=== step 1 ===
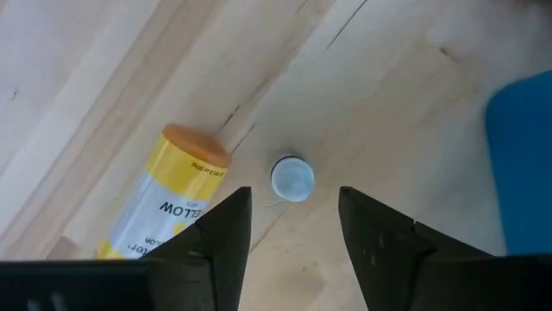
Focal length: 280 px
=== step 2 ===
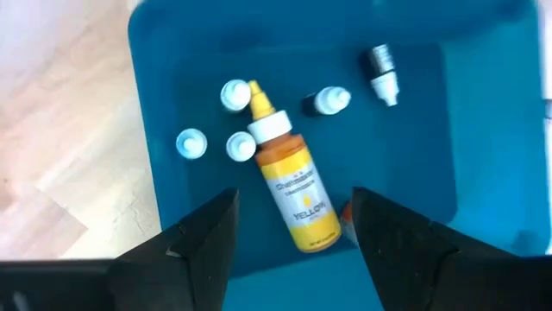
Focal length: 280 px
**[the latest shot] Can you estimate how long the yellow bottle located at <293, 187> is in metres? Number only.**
0.122

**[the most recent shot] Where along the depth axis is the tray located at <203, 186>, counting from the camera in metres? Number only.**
0.204

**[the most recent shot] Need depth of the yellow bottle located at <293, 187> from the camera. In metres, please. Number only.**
0.185

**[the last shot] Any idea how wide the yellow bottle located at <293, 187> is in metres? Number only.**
0.034

